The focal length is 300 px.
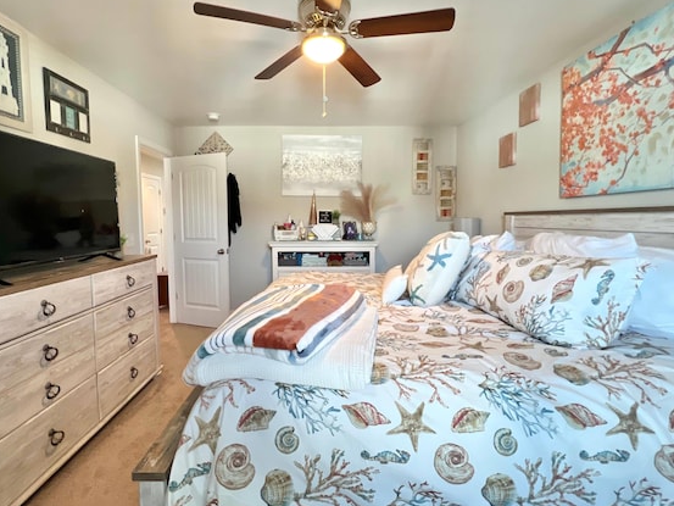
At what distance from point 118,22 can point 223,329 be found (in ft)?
6.18

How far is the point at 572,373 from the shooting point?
91 cm

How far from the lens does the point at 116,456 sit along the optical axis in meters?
1.53

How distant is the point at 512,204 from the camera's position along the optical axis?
8.74 feet

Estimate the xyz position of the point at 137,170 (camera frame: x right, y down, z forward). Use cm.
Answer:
(-183, -76, 264)

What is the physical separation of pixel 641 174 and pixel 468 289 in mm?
1034

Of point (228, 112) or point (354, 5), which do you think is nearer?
point (354, 5)

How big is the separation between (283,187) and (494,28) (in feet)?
8.26

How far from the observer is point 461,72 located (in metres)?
2.27

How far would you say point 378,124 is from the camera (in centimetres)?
356

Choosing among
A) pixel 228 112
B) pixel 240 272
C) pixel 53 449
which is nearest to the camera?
pixel 53 449

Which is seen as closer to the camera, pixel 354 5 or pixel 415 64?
pixel 354 5

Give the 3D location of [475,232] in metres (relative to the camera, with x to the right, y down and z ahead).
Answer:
(1.42, -0.22, 3.19)

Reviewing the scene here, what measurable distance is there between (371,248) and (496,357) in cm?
247

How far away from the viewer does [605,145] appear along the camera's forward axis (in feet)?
5.80

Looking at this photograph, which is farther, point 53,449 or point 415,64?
point 415,64

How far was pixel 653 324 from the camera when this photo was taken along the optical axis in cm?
123

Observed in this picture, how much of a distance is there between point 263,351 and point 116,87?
2.72 meters

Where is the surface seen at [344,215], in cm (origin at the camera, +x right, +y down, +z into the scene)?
(8, -47, 370)

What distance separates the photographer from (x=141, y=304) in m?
2.03

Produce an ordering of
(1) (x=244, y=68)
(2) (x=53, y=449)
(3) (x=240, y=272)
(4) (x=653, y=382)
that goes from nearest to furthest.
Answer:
(4) (x=653, y=382) < (2) (x=53, y=449) < (1) (x=244, y=68) < (3) (x=240, y=272)

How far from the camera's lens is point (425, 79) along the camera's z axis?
2.37 metres

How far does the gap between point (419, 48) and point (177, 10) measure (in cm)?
144
